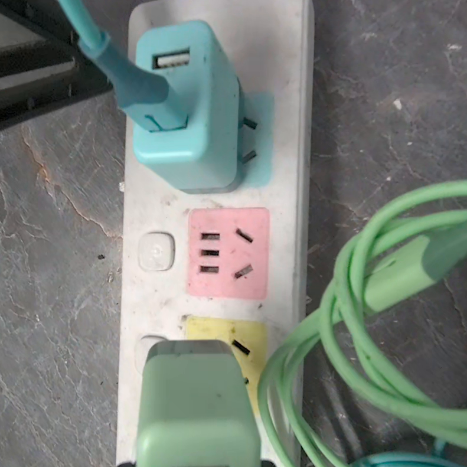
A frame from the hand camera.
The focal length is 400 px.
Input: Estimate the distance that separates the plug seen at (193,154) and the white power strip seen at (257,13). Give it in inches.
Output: 3.1 inches
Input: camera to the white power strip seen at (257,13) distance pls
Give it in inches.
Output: 6.2 inches
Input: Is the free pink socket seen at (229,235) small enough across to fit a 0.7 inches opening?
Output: No
